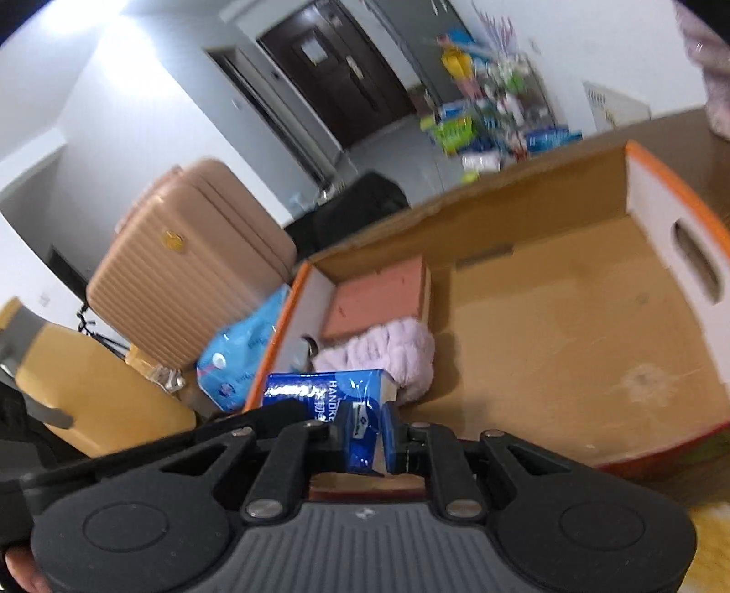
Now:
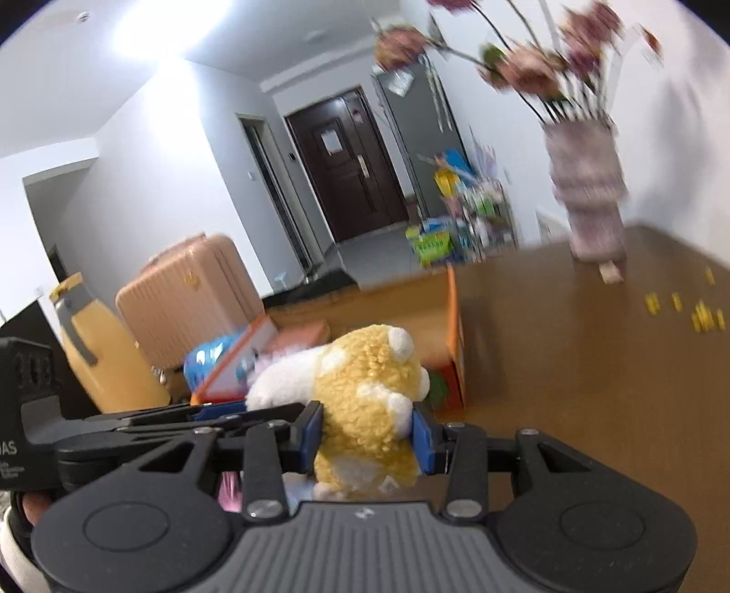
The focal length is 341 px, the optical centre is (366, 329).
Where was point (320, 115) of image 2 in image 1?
[294, 28]
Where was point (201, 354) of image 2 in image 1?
[219, 356]
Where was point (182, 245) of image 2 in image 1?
[150, 194]
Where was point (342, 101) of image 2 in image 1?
[315, 9]
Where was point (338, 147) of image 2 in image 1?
[322, 55]
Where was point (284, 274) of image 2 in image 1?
[298, 195]
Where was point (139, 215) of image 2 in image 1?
[126, 181]
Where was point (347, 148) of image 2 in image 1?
[333, 54]
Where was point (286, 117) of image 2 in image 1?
[258, 40]
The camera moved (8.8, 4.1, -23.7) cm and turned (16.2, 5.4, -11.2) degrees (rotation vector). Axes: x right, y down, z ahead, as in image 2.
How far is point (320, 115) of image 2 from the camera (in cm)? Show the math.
Match in image 1: (294, 28)
Lens distortion: too large to triangulate
Depth by eye ≈ 399.2 cm
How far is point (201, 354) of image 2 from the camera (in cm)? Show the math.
Match in image 1: (219, 356)
Lens distortion: too large to triangulate
Depth by eye ≈ 55.3 cm
